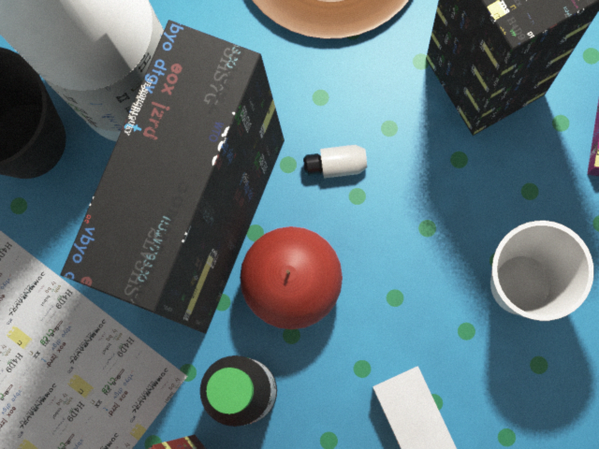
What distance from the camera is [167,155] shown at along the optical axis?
645 mm

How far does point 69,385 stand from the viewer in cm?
85.6

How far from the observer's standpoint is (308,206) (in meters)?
0.87

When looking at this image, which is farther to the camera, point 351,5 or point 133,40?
point 351,5

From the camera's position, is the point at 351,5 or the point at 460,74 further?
the point at 351,5

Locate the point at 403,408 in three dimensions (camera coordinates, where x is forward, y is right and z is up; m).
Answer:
(0.814, 0.076, -0.133)

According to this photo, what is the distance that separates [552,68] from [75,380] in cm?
42.2

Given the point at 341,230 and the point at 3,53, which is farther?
the point at 341,230

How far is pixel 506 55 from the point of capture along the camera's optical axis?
66.9 cm

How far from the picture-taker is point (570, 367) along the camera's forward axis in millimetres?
840

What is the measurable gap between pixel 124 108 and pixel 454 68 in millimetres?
237

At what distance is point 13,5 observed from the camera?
0.63 metres

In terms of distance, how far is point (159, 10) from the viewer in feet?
2.94

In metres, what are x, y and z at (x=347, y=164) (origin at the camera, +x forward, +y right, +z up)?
(0.850, 0.036, 0.046)

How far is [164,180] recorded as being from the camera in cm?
64.3

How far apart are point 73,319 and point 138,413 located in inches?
3.48

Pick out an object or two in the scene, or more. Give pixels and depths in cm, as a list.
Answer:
- plug (336,161): 84.9 cm
- box (182,180): 64.3 cm

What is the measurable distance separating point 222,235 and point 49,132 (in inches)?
6.11
